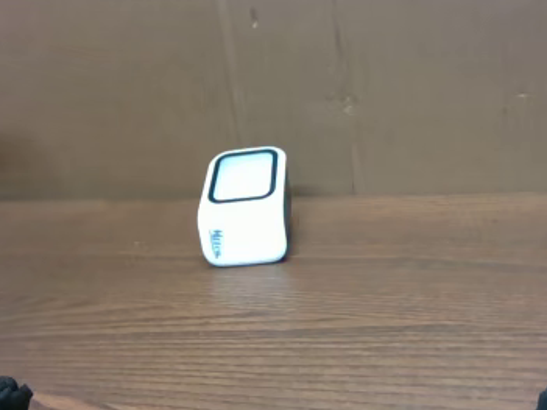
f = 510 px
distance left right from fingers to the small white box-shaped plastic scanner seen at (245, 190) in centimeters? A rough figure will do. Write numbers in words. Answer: Left five centimetres.
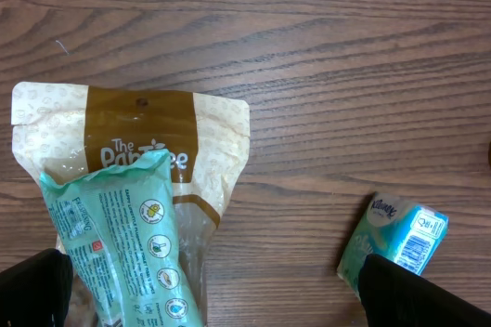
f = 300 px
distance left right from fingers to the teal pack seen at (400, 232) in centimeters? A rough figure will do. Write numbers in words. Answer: Right twelve centimetres.
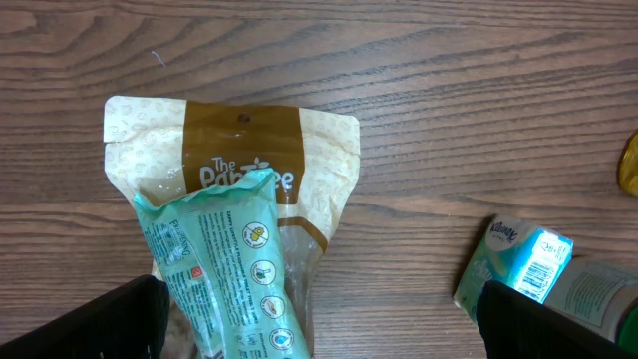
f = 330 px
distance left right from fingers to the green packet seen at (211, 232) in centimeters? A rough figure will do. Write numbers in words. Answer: Left five centimetres.
